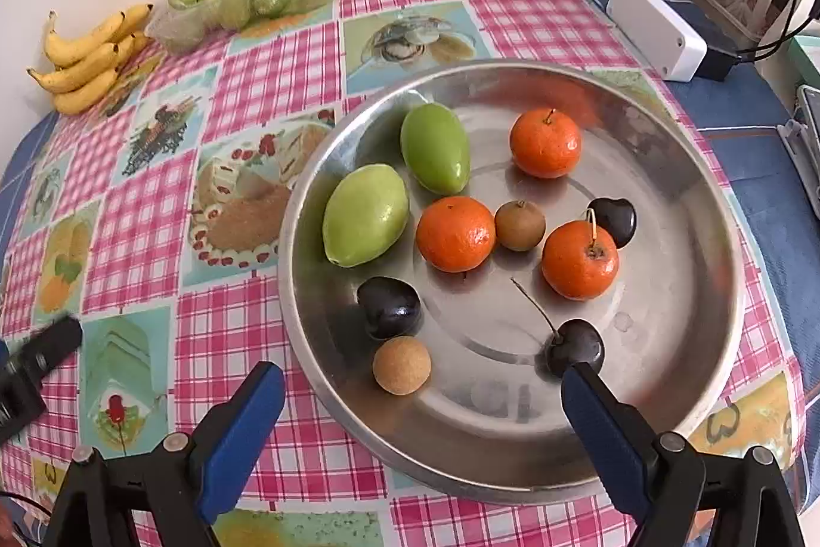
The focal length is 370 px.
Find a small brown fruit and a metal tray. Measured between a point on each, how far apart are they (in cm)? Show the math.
Small brown fruit: pixel (400, 362), depth ≈ 14.9 cm
Metal tray: pixel (486, 430), depth ≈ 15.1 cm
Gap across the image ≈ 5.1 cm
Depth gap = 15.1 - 14.9 = 0.2 cm
Total distance = sqrt(gap across the image^2 + depth gap^2) = sqrt(5.1^2 + 0.2^2) = 5.1 cm
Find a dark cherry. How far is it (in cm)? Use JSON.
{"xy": [616, 215], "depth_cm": 16.2}
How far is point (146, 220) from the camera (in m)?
0.22
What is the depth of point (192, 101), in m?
0.27
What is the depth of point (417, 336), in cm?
17.3
